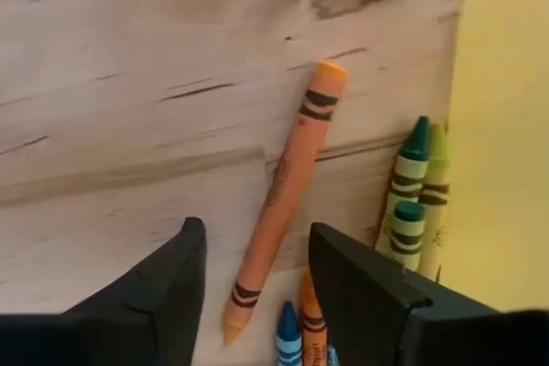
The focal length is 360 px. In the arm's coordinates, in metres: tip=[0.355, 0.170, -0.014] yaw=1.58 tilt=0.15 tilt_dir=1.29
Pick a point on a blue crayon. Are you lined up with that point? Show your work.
Blue crayon: pixel (287, 329)
Where the gripper would land: (260, 237)
Error right in the image ≈ 0.009 m
Error up in the image ≈ -0.031 m
Image right, in the arm's axes = (cos(yaw), sin(yaw)) = (cos(1.58), sin(1.58)) = (-0.009, 1.000)
Image up, in the arm's axes = (-sin(yaw), cos(yaw)) = (-1.000, -0.009)
Move = error right * image right + error up * image up = 0.009 * (-0.009, 1.000) + (-0.031) * (-1.000, -0.009) = (0.031, 0.009) m
Target = tip + move = (0.355, 0.170) + (0.031, 0.009) = (0.386, 0.179) m
Length of the move = sqrt(0.031^2 + 0.009^2) = 0.032 m
Lined up (within 0.02 m)? 0.032 >= 0.02, so no
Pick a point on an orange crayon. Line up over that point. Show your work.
Orange crayon: pixel (304, 142)
Where the gripper would land: (260, 237)
Error right in the image ≈ 0.009 m
Error up in the image ≈ 0.032 m
Image right, in the arm's axes = (cos(yaw), sin(yaw)) = (cos(1.58), sin(1.58)) = (-0.009, 1.000)
Image up, in the arm's axes = (-sin(yaw), cos(yaw)) = (-1.000, -0.009)
Move = error right * image right + error up * image up = 0.009 * (-0.009, 1.000) + 0.032 * (-1.000, -0.009) = (-0.032, 0.009) m
Target = tip + move = (0.355, 0.170) + (-0.032, 0.009) = (0.323, 0.179) m
Length of the move = sqrt((-0.032)^2 + 0.009^2) = 0.033 m
Already lined up (within 0.02 m)? 0.033 >= 0.02, so no
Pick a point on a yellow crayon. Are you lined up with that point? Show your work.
Yellow crayon: pixel (435, 187)
Where the gripper would land: (260, 237)
Error right in the image ≈ 0.049 m
Error up in the image ≈ 0.018 m
Image right, in the arm's axes = (cos(yaw), sin(yaw)) = (cos(1.58), sin(1.58)) = (-0.009, 1.000)
Image up, in the arm's axes = (-sin(yaw), cos(yaw)) = (-1.000, -0.009)
Move = error right * image right + error up * image up = 0.049 * (-0.009, 1.000) + 0.018 * (-1.000, -0.009) = (-0.018, 0.049) m
Target = tip + move = (0.355, 0.170) + (-0.018, 0.049) = (0.337, 0.219) m
Length of the move = sqrt((-0.018)^2 + 0.049^2) = 0.052 m
Lined up (within 0.02 m)? 0.052 >= 0.02, so no
